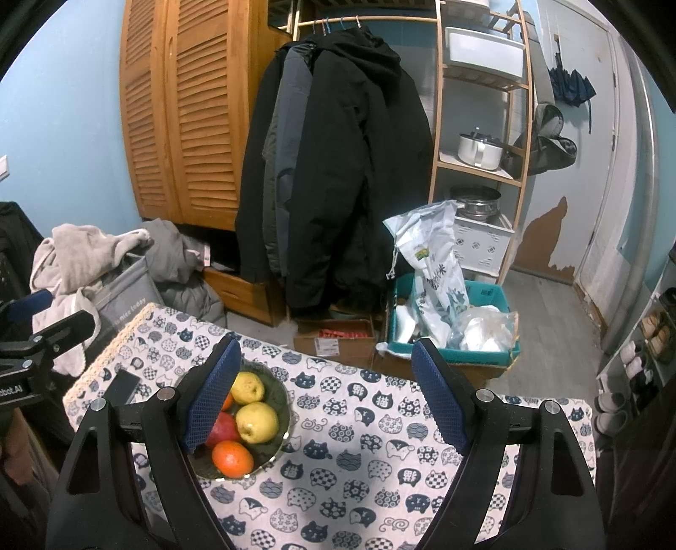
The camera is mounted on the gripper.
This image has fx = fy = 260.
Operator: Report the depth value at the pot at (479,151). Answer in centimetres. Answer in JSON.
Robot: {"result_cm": 60.7}
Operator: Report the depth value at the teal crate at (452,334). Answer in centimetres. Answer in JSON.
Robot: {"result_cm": 59.3}
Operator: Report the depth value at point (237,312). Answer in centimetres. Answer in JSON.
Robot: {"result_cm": 110.8}
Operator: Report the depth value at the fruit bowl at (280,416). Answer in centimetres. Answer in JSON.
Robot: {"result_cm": 37.7}
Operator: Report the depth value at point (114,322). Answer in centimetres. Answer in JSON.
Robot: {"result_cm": 51.6}
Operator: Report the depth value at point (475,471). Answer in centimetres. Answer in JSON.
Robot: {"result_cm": 4.3}
